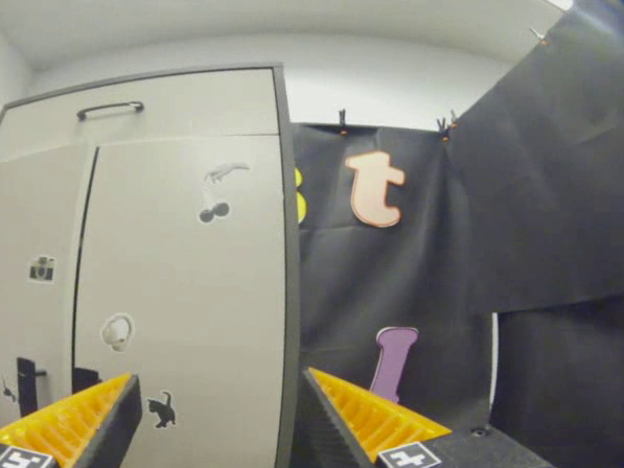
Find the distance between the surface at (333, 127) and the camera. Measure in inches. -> It's roughly 48.7 inches from the lens.
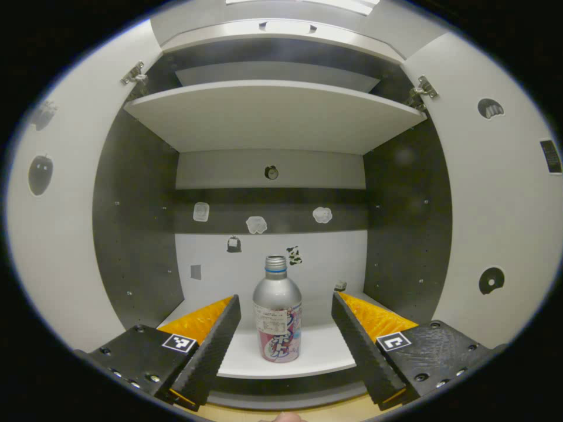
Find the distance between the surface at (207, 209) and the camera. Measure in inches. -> It's roughly 15.7 inches from the lens.
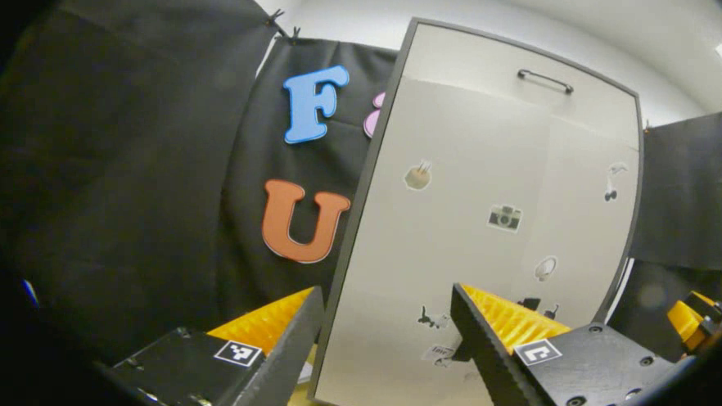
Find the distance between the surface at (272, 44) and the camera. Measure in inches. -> It's roughly 35.7 inches from the lens.
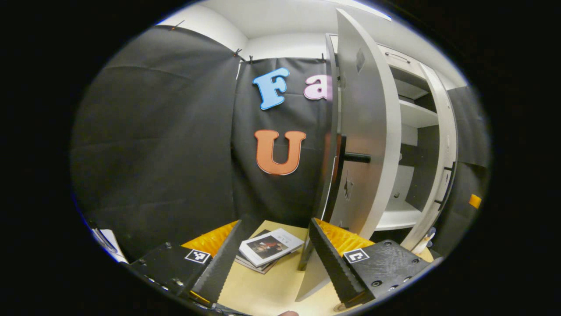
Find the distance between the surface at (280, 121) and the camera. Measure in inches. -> It's roughly 34.1 inches from the lens.
